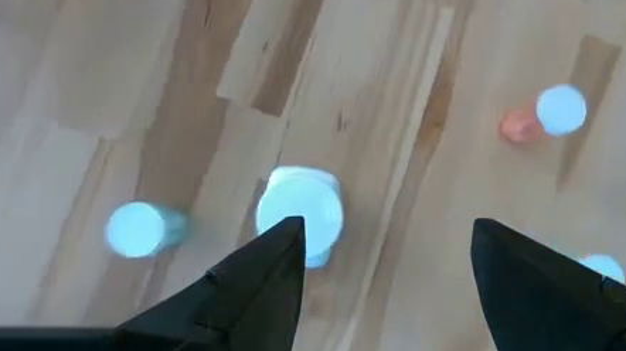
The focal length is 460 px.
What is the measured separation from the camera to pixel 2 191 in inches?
11.38

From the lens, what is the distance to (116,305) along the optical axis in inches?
11.26

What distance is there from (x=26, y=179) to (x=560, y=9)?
0.37 m

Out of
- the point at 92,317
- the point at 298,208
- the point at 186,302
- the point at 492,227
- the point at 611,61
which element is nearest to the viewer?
the point at 186,302

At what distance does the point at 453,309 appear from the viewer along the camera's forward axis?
29.0 centimetres

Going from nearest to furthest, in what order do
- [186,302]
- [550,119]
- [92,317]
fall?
[186,302]
[550,119]
[92,317]

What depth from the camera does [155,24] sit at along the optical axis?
299mm

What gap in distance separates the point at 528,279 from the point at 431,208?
221 millimetres

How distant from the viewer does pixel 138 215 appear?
229mm

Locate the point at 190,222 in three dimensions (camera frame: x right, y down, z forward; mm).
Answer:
(-74, 29, 291)

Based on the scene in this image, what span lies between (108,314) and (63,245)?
0.162ft

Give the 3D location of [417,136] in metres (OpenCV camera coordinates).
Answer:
(0.069, -0.026, 0.298)

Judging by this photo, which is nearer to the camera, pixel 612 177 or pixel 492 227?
pixel 492 227

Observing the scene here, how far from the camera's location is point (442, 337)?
11.38 inches

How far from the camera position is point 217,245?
29.0 centimetres

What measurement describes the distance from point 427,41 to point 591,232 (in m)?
0.17

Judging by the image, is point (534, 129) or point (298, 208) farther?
point (534, 129)

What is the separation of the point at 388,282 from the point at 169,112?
0.574 ft

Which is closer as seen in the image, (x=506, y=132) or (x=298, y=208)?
(x=298, y=208)

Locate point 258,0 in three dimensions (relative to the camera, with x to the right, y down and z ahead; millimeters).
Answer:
(-35, -115, 302)

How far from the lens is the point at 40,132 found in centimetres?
29.2

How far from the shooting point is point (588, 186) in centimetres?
29.9

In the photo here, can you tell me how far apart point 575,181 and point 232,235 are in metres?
0.23
